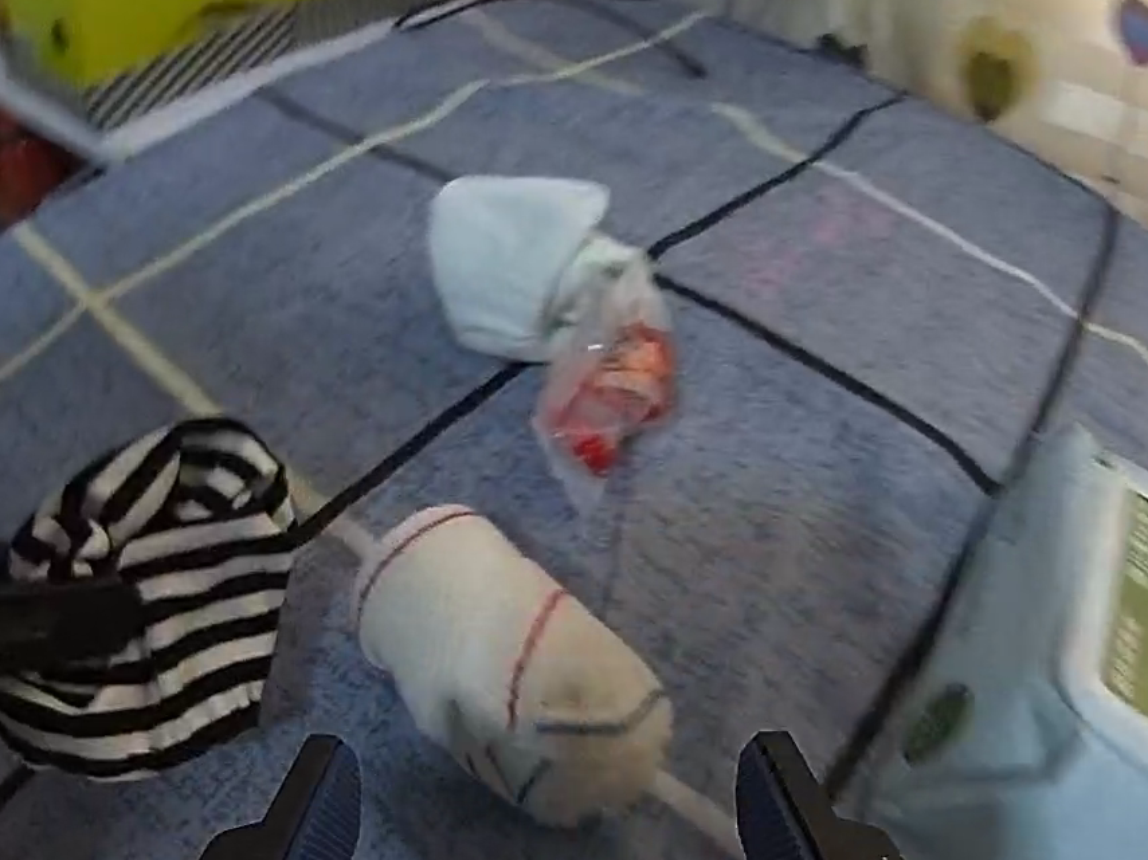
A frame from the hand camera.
Judging from the image, the white cloth at (496, 658) is about 0.083 meters long.
The camera is separated from the white cloth at (496, 658) by 0.176 meters.
A gripper closing on the white cloth at (496, 658) needs an opening of about 0.044 meters.
